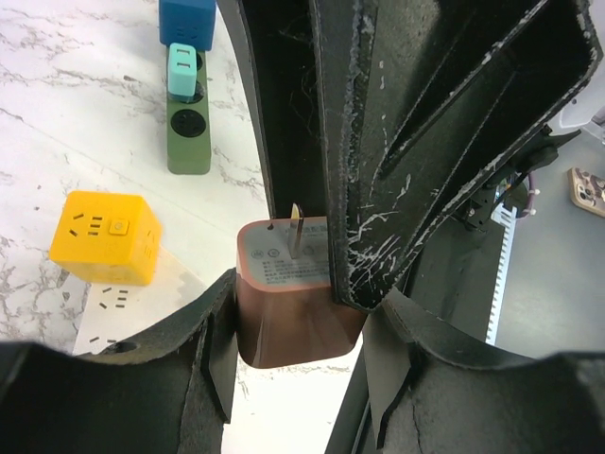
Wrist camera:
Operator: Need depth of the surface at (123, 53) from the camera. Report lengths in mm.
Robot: About 447 millimetres from the camera.
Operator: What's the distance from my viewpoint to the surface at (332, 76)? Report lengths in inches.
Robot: I'd estimate 2.8 inches.
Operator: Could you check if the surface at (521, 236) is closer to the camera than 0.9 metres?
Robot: Yes
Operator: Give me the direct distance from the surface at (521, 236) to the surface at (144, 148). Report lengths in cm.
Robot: I get 52.6 centimetres.
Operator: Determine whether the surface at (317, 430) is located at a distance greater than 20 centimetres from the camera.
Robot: Yes
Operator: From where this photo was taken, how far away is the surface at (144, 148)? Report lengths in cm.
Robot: 41.0 centimetres.
